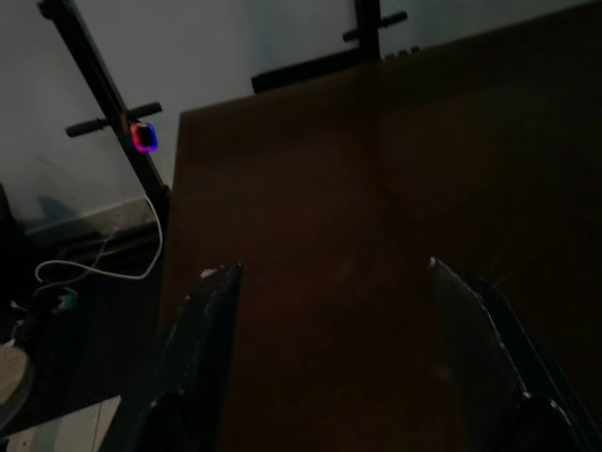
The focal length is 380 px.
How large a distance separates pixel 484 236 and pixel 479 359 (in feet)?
0.770

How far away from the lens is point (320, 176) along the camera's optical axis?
1.347 feet

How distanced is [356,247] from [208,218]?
0.158m

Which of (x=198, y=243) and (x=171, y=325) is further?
(x=198, y=243)

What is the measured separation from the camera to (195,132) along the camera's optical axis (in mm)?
582

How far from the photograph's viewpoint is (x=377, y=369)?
0.743 feet

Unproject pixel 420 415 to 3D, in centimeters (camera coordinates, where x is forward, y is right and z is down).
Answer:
(20.2, 5.7, 9.8)

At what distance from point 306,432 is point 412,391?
6.1 cm

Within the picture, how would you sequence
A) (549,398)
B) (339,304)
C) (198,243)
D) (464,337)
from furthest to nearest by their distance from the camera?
1. (198,243)
2. (339,304)
3. (464,337)
4. (549,398)

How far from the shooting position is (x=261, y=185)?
0.418 meters

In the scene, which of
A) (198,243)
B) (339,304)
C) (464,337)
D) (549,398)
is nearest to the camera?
(549,398)

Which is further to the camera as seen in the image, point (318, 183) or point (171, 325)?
point (318, 183)

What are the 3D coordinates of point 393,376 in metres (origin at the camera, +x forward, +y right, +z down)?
(0.221, 0.047, 0.085)

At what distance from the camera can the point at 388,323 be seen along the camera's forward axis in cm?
25.0

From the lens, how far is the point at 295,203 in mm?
379

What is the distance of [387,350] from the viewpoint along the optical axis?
0.235m

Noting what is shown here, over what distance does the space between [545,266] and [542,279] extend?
12 mm

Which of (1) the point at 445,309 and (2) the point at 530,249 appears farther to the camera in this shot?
(2) the point at 530,249

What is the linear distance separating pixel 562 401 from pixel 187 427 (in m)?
0.063

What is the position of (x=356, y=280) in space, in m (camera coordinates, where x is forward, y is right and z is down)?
(0.284, 0.033, 0.039)

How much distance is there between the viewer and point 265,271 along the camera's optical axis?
309 millimetres

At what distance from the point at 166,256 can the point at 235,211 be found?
80mm

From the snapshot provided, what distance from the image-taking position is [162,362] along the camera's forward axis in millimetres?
70
